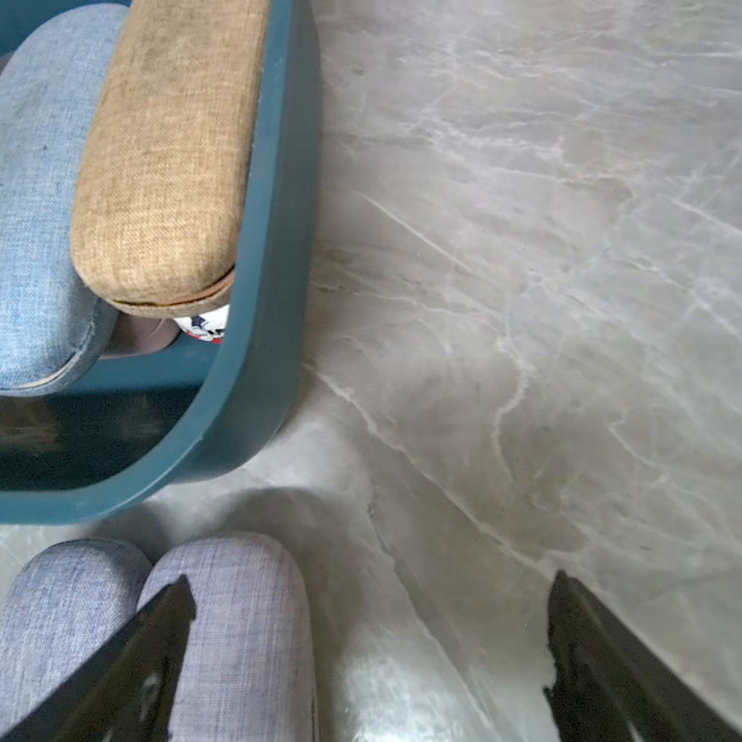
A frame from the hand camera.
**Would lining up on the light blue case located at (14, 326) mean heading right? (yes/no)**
no

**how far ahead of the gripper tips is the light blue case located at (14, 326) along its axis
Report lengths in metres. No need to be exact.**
0.06 metres

